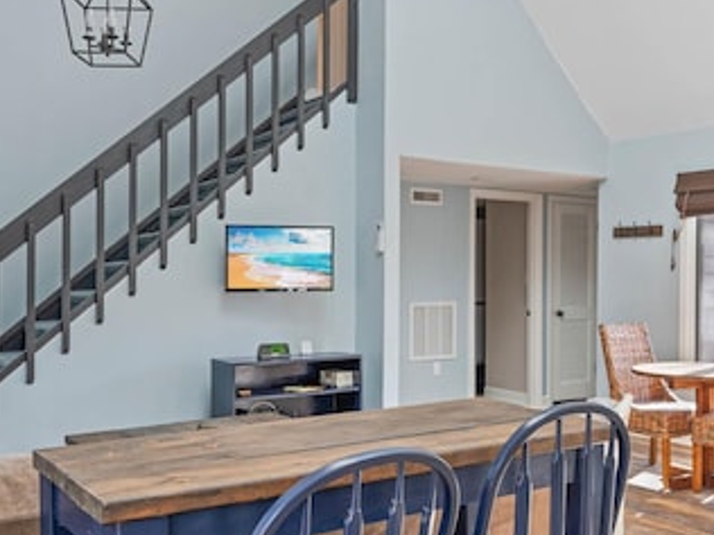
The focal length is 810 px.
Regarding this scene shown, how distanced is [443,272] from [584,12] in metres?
2.61

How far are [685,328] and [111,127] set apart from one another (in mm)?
4363

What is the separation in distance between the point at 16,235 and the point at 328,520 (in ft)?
12.3

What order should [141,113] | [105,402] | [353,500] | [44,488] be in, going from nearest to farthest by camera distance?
1. [353,500]
2. [44,488]
3. [105,402]
4. [141,113]

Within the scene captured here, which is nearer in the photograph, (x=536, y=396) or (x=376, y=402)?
(x=376, y=402)

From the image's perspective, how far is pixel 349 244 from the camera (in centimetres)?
564

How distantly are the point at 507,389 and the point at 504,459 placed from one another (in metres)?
6.70

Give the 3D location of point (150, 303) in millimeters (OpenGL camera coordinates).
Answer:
(-1215, -220, -4945)

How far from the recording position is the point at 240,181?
5211 mm

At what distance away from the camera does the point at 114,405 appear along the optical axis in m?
4.83

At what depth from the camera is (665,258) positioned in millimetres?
6063

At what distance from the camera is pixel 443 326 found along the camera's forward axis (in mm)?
7299

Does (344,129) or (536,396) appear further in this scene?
(536,396)

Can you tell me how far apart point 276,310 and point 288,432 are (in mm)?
3572

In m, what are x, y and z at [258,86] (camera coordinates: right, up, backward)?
(-0.72, 1.35, -6.19)

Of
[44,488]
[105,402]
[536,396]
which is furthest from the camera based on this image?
[536,396]

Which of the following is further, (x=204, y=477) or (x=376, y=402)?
(x=376, y=402)

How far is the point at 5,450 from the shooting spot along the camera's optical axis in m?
4.48

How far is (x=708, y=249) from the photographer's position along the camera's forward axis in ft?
19.1

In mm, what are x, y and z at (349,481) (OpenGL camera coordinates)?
(-11, -386, -1446)

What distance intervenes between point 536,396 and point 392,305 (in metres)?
2.95

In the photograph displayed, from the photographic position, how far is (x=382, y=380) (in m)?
5.32

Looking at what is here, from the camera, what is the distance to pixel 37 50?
551cm
